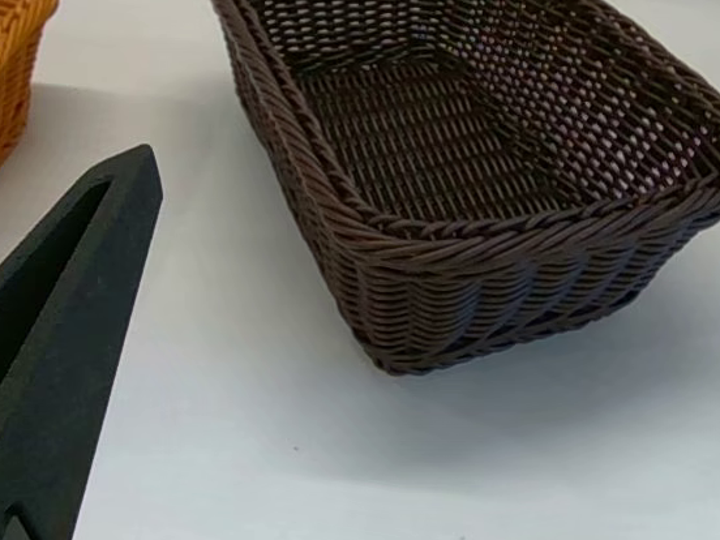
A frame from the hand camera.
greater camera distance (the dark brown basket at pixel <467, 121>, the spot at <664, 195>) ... the dark brown basket at pixel <467, 121>
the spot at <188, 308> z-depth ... 37.3 centimetres
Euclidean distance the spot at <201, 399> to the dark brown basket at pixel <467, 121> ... 22.3 centimetres
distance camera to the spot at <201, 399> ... 33.7 centimetres
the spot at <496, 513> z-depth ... 30.4 centimetres
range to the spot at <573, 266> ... 30.5 centimetres
